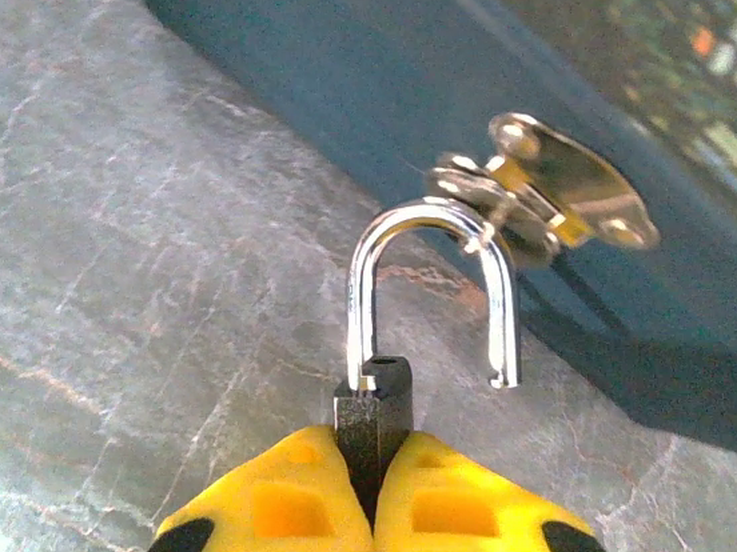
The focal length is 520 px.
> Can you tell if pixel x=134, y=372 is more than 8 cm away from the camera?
yes
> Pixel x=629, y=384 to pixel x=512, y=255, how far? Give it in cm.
~5 cm
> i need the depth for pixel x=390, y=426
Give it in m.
~0.08 m
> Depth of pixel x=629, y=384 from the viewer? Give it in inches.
~4 in
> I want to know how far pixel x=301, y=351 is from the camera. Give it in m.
~0.11 m
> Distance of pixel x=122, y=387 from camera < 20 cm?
yes
